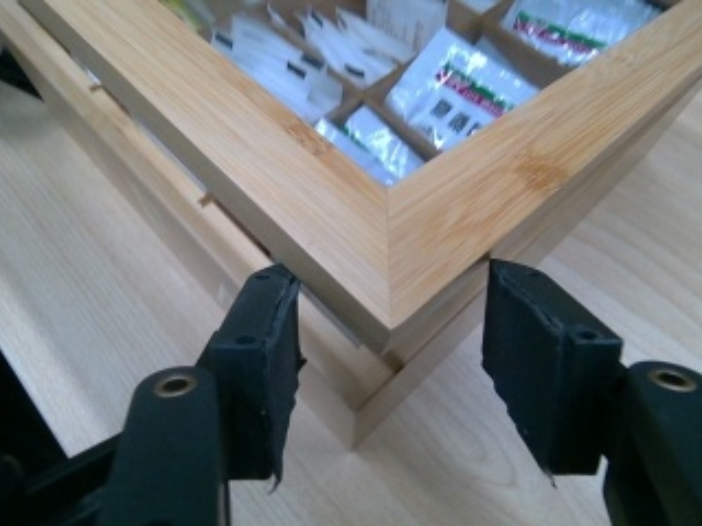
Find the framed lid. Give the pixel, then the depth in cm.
251,141, 10.6 centimeters
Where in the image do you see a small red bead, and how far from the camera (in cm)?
The camera can't see the small red bead from here.
